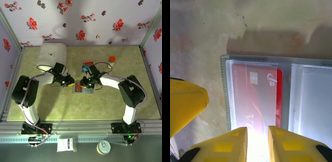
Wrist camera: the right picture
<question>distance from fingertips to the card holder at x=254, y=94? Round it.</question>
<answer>It's 4 cm.</answer>
